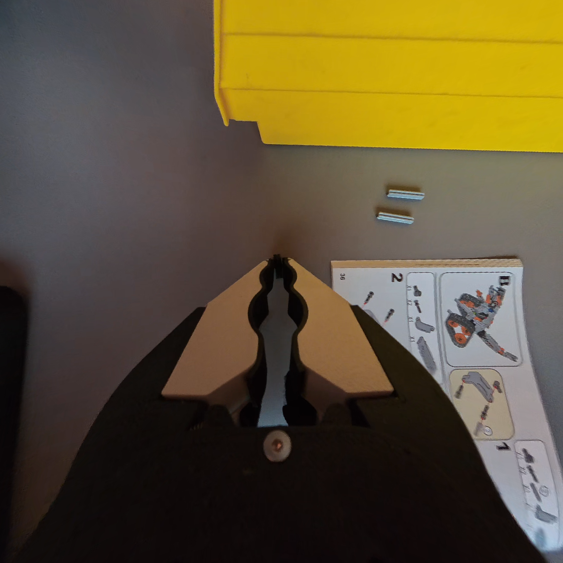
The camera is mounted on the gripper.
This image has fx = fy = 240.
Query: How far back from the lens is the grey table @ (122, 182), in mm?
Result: 157 mm.
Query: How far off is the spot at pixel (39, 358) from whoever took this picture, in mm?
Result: 150 mm.
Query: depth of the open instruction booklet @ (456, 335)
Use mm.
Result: 153 mm.
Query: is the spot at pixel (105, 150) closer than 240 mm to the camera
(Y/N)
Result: Y.
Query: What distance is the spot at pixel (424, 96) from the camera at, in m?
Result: 0.111 m.
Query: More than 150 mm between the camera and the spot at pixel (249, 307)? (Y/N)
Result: N.
